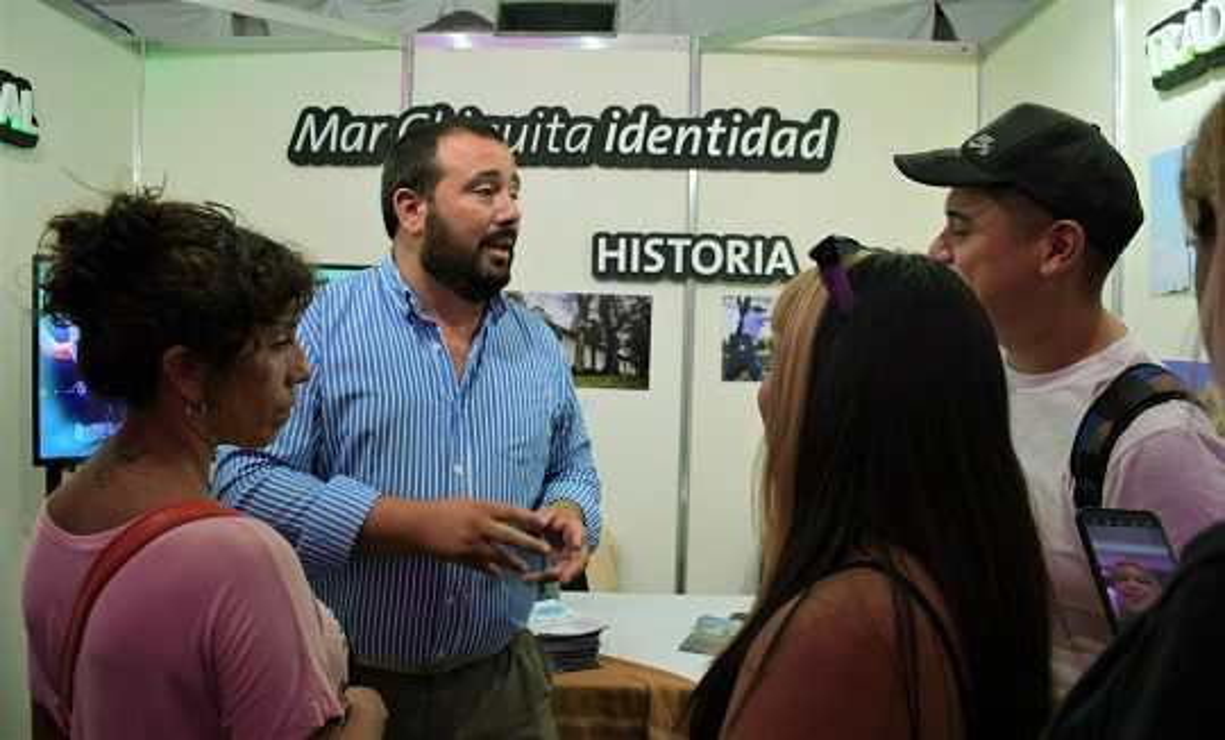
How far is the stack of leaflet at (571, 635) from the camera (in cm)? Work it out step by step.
Endpoints: (528, 626), (606, 626)
Physical size ≈ 22.2 cm
Size in pixels = 606 − 528 = 78 px
Focal length ≈ 1020 px
Depth = focal length × physical size ÷ size in pixels = 1020 × 22.2 ÷ 78 = 290.3 cm
